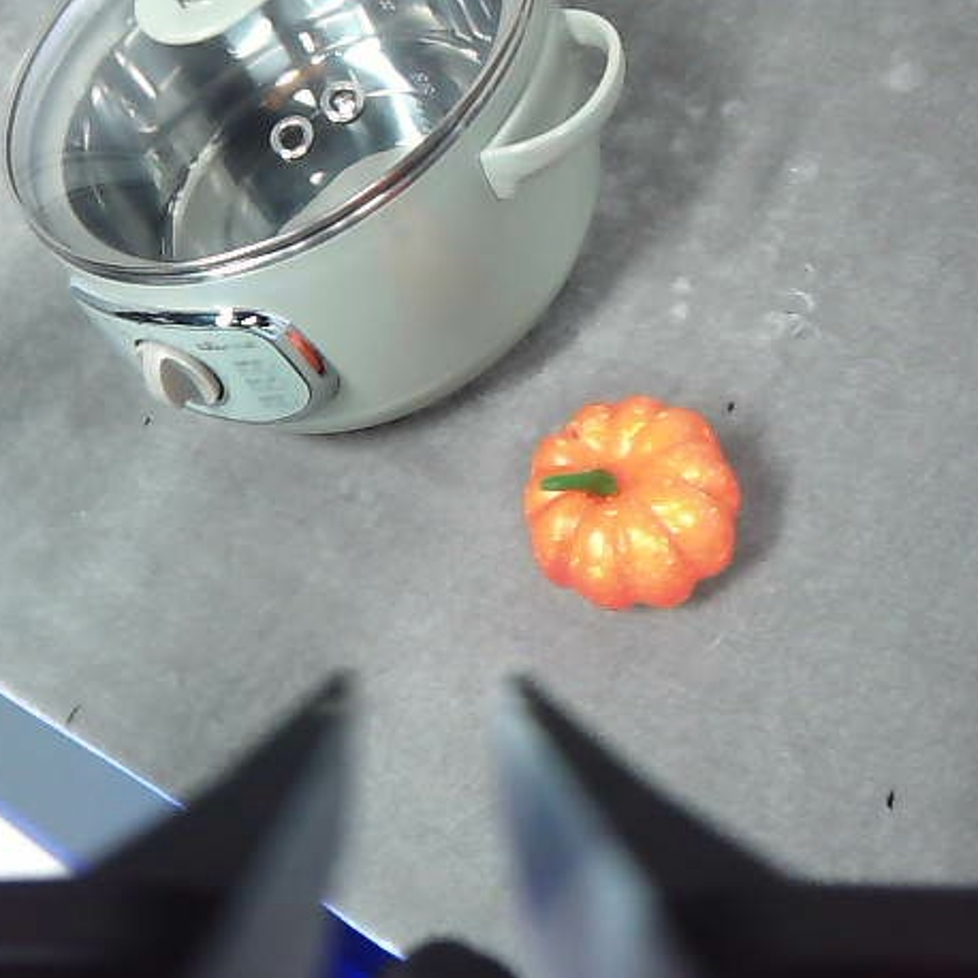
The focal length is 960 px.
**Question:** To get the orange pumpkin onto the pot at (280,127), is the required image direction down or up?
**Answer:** Up

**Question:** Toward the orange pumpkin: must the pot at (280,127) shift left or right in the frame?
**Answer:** Right

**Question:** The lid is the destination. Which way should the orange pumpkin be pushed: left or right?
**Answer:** Left

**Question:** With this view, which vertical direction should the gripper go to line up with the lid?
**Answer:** Up

